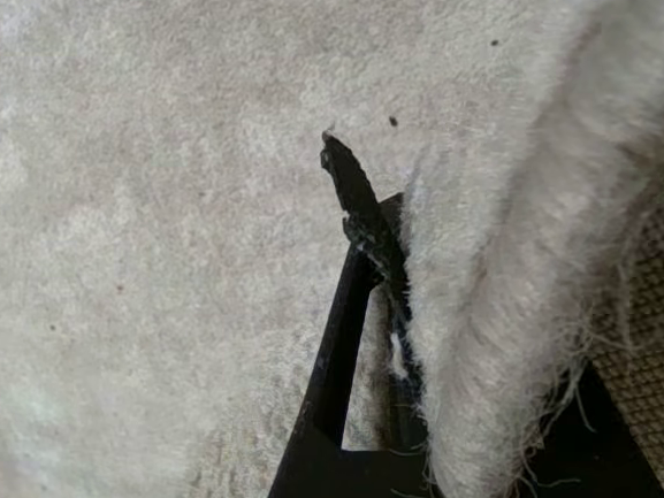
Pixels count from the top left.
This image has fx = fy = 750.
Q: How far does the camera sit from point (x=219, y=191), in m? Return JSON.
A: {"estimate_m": 0.375}
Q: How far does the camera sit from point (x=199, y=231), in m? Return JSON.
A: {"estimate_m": 0.394}
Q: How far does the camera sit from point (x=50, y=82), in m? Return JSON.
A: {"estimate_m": 0.416}
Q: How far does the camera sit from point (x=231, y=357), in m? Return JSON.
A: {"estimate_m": 0.419}
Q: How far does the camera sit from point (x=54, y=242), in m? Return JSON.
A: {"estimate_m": 0.473}
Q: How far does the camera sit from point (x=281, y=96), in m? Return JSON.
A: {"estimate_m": 0.330}
